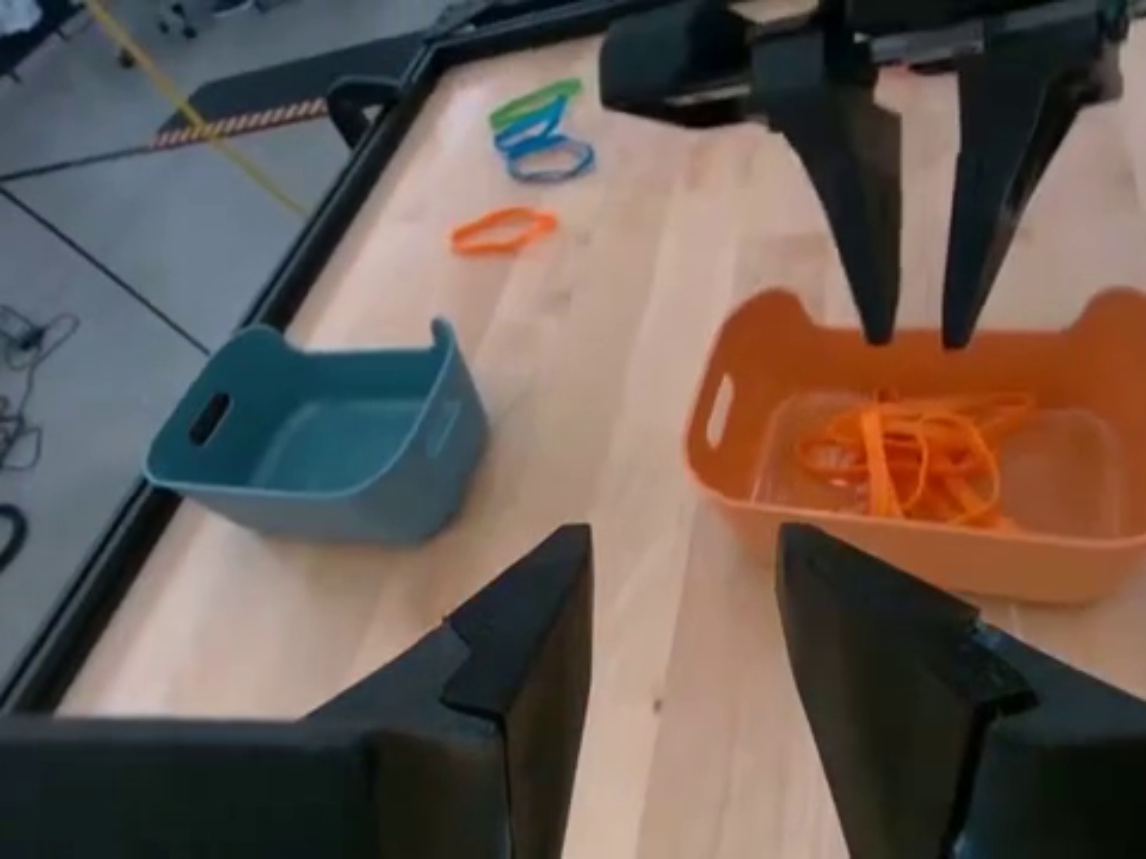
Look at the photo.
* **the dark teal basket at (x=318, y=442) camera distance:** 424mm
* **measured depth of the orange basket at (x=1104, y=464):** 277mm
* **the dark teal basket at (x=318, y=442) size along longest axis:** 162mm
